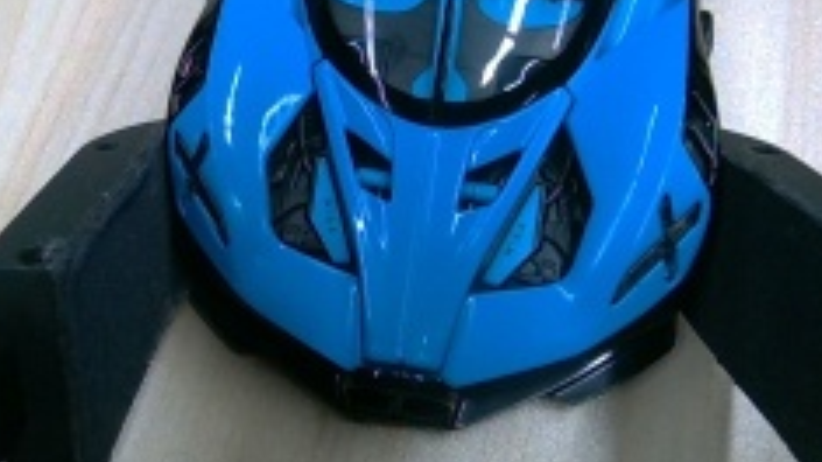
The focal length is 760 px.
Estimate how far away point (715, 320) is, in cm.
8.4
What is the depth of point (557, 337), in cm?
8.6
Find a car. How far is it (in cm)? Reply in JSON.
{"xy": [442, 113], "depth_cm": 9.3}
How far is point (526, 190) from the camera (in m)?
0.090
